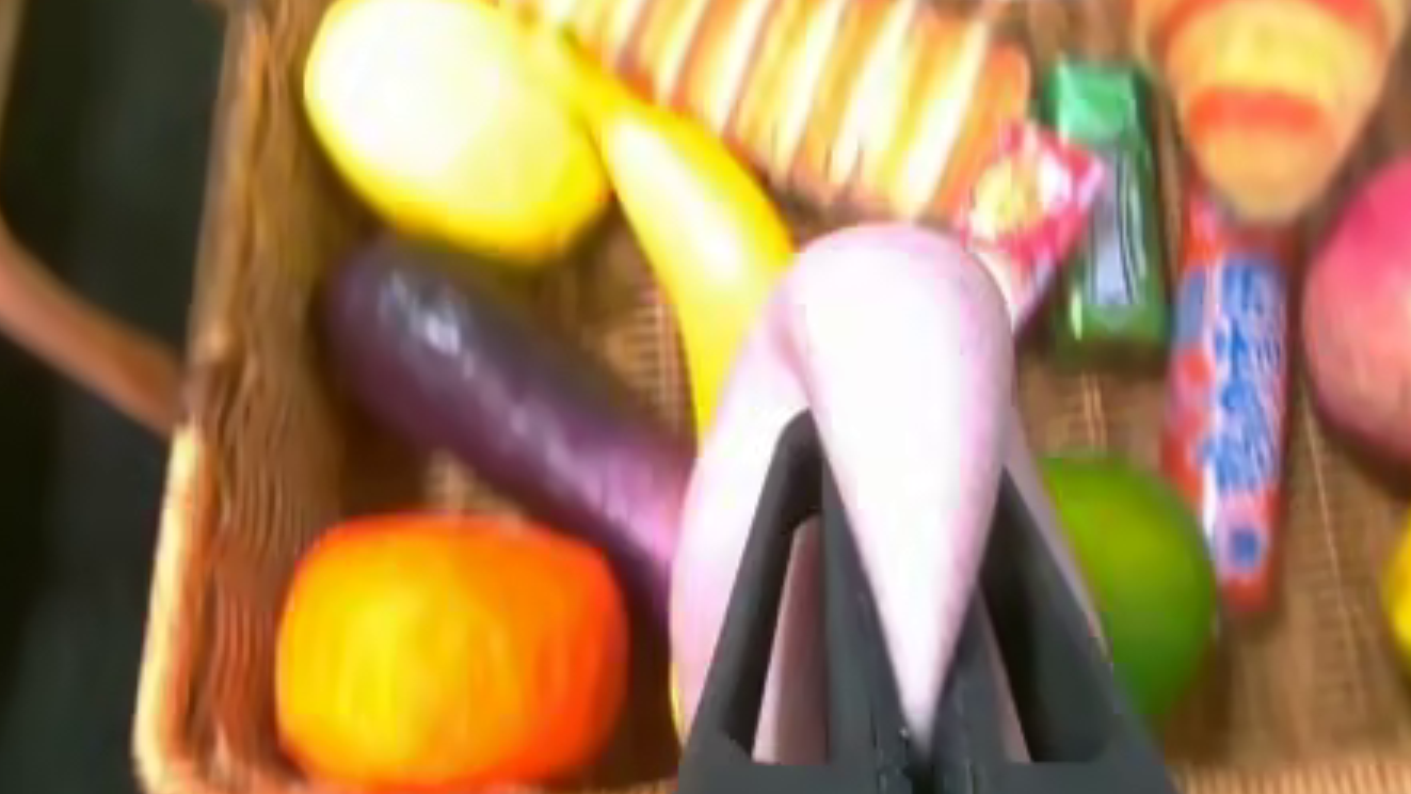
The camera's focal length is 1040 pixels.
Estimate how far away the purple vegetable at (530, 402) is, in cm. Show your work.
Real size ≈ 3.7 cm
Endpoints: (479, 474), (571, 347)
Size in the image = sqrt((571 - 479)^2 + (474 - 347)^2) = 157 px
Depth = focal length * real size / size in the image = 1040 * 3.7 / 157 = 24.5 cm
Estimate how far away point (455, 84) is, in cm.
24.5
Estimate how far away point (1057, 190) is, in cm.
25.5
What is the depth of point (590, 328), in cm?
29.3
